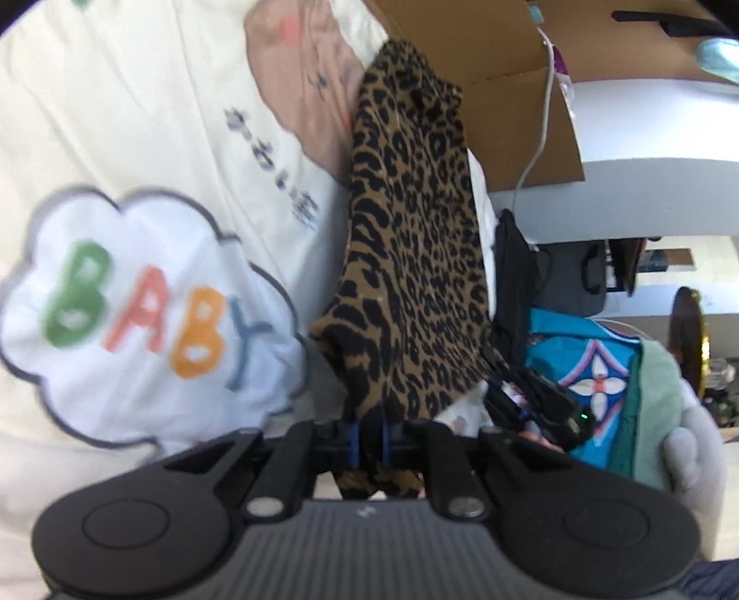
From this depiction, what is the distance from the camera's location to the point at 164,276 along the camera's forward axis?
137 mm

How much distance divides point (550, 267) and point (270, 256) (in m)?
1.012

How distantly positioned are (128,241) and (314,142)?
160 millimetres

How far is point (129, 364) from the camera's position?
12.0 centimetres

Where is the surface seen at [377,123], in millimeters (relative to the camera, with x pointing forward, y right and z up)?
(255, 10, 170)

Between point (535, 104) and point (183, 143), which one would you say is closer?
point (183, 143)

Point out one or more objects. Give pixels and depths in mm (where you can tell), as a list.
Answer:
- leopard-print garment (416, 259)
- cream bedsheet (139, 116): 115 mm

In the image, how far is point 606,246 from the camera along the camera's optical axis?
0.888 metres

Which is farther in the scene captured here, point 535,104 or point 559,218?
point 559,218

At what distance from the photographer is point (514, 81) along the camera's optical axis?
0.400m

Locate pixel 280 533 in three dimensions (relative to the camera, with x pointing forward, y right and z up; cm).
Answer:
(5.0, -1.6, -3.9)

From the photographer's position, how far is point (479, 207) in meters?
0.517

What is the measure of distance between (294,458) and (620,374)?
2.519 ft

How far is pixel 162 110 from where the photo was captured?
12.4cm

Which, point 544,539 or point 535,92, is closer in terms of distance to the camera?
point 544,539

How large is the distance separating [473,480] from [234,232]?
158 millimetres

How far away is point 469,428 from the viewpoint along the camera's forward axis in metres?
0.453

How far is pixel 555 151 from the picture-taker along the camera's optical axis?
0.481m
